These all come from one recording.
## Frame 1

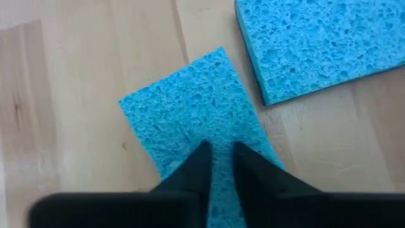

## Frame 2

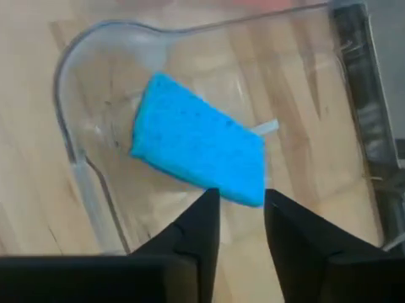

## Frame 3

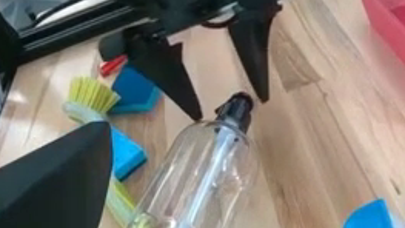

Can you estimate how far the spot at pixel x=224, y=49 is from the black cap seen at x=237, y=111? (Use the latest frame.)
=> 20.1 cm
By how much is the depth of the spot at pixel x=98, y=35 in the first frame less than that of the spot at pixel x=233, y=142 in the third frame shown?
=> 29.8 cm
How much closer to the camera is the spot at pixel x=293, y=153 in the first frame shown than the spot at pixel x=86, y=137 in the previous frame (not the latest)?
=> 11.6 cm
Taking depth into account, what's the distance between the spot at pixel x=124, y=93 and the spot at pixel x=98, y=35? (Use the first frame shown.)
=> 3.4 cm
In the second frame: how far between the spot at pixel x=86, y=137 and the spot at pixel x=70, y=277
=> 19.3 cm
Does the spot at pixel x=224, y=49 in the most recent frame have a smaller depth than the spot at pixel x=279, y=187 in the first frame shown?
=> Nope
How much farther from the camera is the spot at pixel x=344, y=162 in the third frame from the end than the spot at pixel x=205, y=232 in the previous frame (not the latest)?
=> 2.6 cm
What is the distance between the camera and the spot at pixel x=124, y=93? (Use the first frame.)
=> 10.7 cm
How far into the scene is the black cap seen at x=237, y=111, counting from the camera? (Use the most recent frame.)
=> 43.1 cm
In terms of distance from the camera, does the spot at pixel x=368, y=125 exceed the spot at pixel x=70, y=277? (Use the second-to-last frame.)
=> Yep
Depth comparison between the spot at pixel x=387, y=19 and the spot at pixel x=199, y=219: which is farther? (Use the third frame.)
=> The spot at pixel x=387, y=19
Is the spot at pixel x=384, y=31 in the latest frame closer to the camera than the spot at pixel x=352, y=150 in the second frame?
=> Nope
